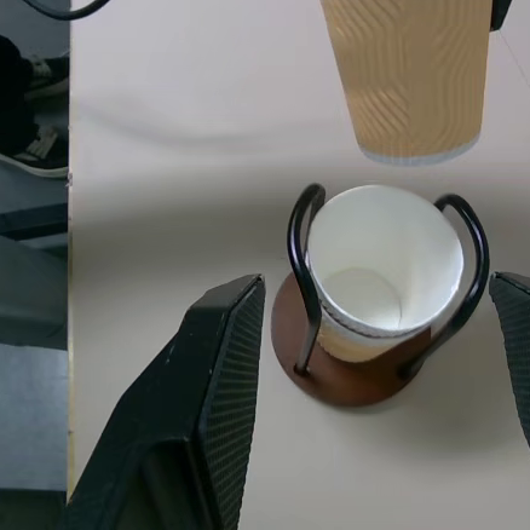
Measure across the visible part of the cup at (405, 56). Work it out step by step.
Actual span ≈ 5.1 cm
Edge pixels: (335, 56), (485, 56)
Span in the image = 485 - 335 = 150 px
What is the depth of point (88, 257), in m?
0.333
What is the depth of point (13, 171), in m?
1.173
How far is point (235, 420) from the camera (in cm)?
7.4
